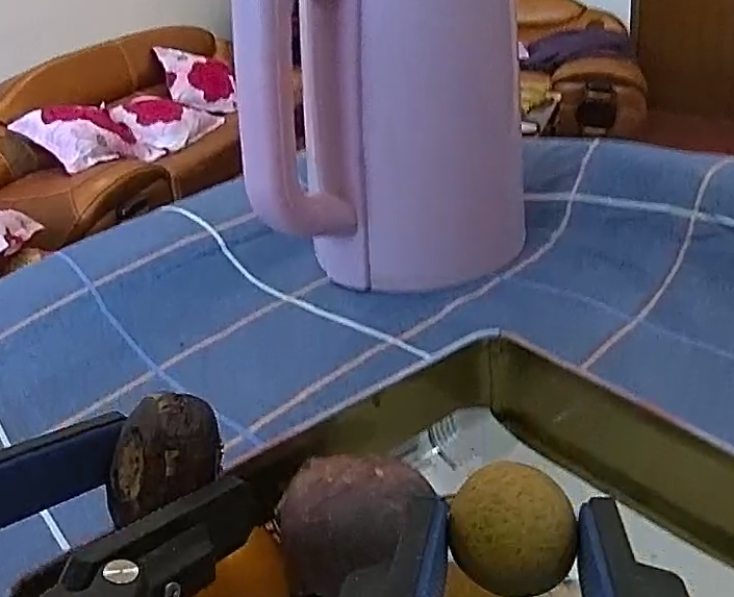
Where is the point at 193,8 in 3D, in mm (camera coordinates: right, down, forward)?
(-1147, -1775, 3595)

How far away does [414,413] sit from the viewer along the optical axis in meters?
0.23

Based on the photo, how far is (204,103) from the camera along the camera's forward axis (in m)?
2.79

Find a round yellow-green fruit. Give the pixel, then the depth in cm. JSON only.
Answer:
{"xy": [512, 527], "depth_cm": 10.7}

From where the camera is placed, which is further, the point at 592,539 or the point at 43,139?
the point at 43,139

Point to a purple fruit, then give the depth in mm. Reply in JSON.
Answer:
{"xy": [349, 520], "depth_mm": 167}

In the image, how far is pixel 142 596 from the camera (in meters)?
0.10

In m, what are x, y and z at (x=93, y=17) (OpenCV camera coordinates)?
(-1.474, -1.436, 2.871)

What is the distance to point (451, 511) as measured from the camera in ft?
0.38

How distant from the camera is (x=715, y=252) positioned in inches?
12.66

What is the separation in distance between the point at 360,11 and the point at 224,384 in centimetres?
19.5

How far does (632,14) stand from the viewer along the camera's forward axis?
3575mm

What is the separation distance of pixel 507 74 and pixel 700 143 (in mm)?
3413

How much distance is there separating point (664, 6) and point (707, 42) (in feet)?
1.21

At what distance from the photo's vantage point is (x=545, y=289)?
1.158 ft

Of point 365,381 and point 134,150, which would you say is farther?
point 134,150

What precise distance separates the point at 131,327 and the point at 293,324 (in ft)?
0.32

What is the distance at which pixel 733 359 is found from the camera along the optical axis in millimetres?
269

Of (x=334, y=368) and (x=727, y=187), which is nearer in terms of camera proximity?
(x=334, y=368)
